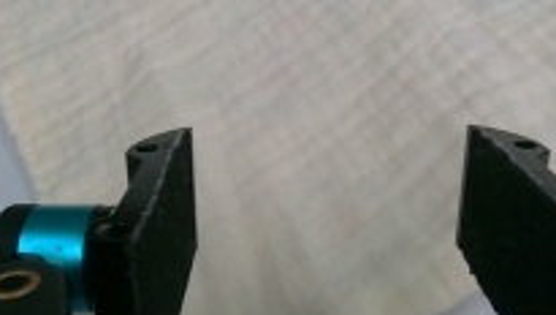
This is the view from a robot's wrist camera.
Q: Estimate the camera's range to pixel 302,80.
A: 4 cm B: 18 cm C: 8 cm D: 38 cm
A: B
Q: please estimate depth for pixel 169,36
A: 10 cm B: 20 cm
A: B
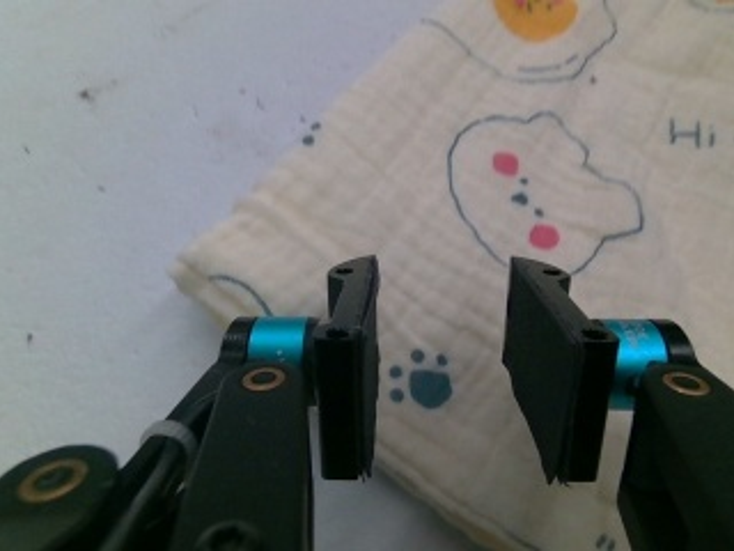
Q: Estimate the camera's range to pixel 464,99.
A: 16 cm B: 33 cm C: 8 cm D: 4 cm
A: A
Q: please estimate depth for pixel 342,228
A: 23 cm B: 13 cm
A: B
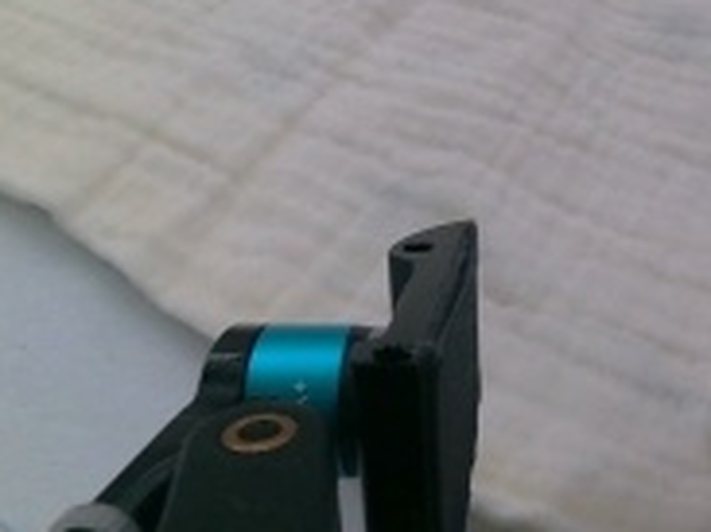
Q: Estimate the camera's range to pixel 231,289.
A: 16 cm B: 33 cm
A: A
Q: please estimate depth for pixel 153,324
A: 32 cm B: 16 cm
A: B
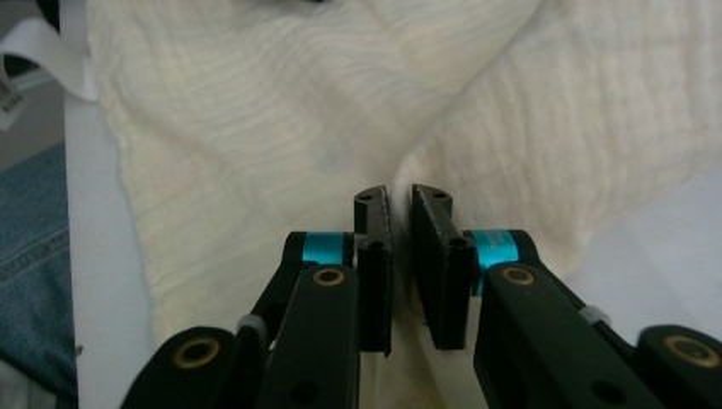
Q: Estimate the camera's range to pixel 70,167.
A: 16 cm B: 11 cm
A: A
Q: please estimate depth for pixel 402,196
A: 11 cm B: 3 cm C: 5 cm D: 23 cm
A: A
